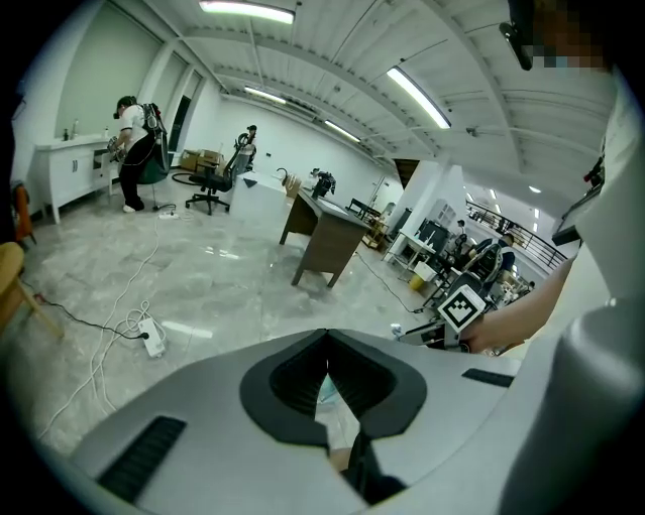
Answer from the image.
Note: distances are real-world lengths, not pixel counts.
Query: Distance, the point at column 272, row 235 to the point at column 379, row 246?
Result: 2.73 m
Query: i need the depth for the point at column 213, row 327
Result: 0.75 m
Query: camera to the point at column 272, row 235 distance pls
Result: 2.01 m
